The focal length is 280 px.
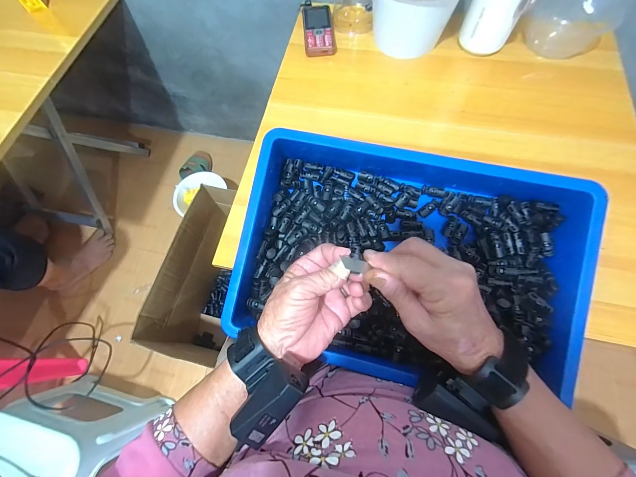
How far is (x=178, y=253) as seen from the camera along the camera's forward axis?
65.1 cm

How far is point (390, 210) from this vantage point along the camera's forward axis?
353 mm

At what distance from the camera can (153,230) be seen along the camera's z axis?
0.971 m

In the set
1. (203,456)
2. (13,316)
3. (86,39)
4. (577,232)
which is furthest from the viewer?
(13,316)

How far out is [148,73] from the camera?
90.1 cm

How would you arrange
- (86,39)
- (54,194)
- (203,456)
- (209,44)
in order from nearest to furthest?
1. (203,456)
2. (86,39)
3. (209,44)
4. (54,194)

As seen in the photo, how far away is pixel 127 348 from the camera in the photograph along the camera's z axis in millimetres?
861

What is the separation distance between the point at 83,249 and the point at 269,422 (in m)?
1.011

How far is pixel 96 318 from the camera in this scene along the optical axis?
0.892 meters

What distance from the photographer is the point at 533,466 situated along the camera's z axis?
0.244 metres

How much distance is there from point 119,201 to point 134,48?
52.2 centimetres

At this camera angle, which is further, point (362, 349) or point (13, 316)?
point (13, 316)

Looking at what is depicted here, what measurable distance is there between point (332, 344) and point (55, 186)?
4.466 ft

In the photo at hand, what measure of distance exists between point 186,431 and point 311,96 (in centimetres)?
52.5

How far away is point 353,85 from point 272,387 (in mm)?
524

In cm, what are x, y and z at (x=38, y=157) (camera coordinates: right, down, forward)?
(-100.8, -29.2, 99.4)

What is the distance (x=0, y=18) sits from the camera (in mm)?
753

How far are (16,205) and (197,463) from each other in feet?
4.196

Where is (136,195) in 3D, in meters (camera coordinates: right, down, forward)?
(-0.686, -0.164, 1.050)

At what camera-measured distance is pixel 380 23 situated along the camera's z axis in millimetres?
505

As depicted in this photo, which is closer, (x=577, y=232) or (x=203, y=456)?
(x=203, y=456)

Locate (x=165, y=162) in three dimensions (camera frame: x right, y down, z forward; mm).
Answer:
(-608, -305, 1106)
